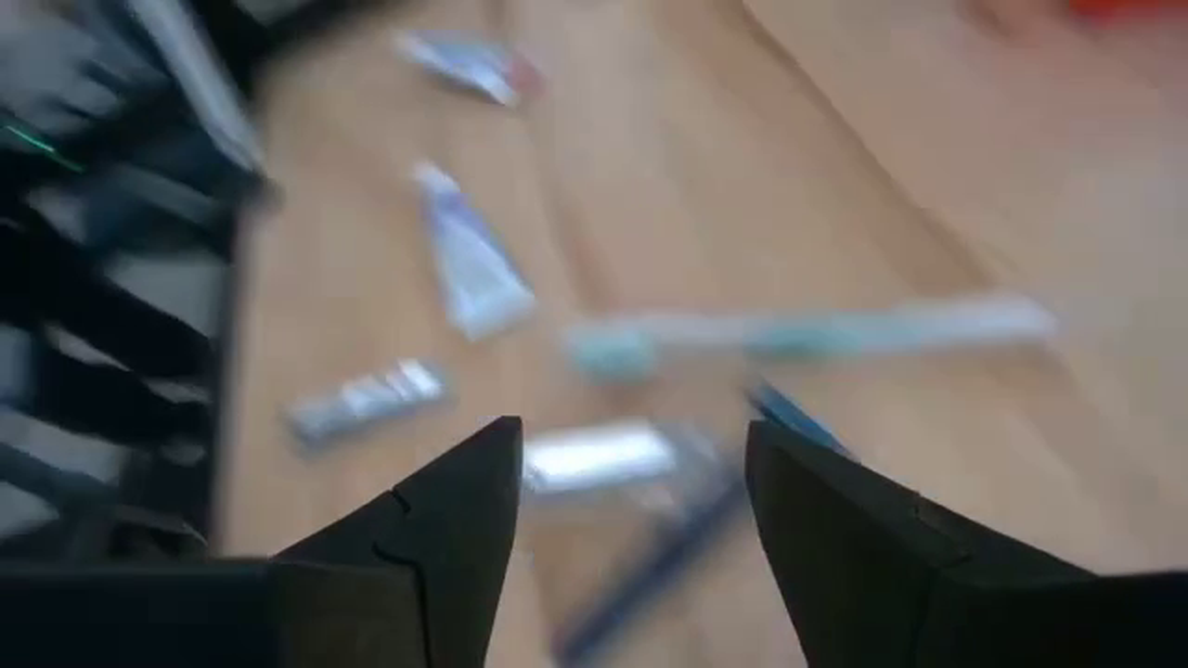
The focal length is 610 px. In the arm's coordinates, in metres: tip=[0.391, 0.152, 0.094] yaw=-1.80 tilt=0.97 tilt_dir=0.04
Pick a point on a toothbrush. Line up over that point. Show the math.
Toothbrush: at (620, 349)
Going straight down, the gripper lands at: (744, 558)
Gap right in the image ≈ -0.036 m
Gap up in the image ≈ 0.080 m
Image right, in the arm's axes = (cos(yaw), sin(yaw)) = (cos(-1.80), sin(-1.80)) = (-0.227, -0.974)
Image up, in the arm's axes = (-sin(yaw), cos(yaw)) = (0.974, -0.227)
Move = gap right × image right + gap up × image up = -0.036 × (-0.227, -0.974) + 0.080 × (0.974, -0.227) = (0.086, 0.017) m
New position = tip + move = (0.391, 0.152) + (0.086, 0.017) = (0.477, 0.169) m
Length of the move = √(0.086² + 0.017²) = 0.088 m
Lined up to begin with (within 0.02 m)? 0.088 ≥ 0.02, so no
